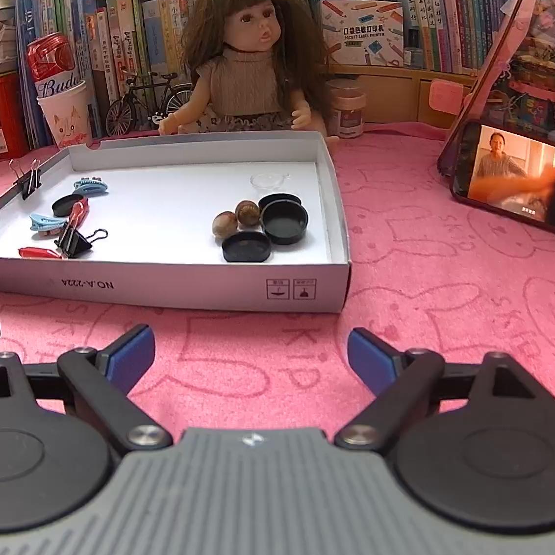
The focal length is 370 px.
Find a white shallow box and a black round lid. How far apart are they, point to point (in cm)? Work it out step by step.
White shallow box: at (170, 168), depth ≈ 38.6 cm
Black round lid: at (243, 245), depth ≈ 25.1 cm
Gap in the image plane ≈ 11.9 cm
Depth gap = 38.6 - 25.1 = 13.5 cm
Straight-line distance = sqrt(gap in the image plane^2 + depth gap^2) = sqrt(11.9^2 + 13.5^2) = 18.0 cm
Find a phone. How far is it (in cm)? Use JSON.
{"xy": [546, 186], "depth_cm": 25.3}
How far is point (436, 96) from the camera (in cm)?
33.9
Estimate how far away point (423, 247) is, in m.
0.250
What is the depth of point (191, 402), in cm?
15.9
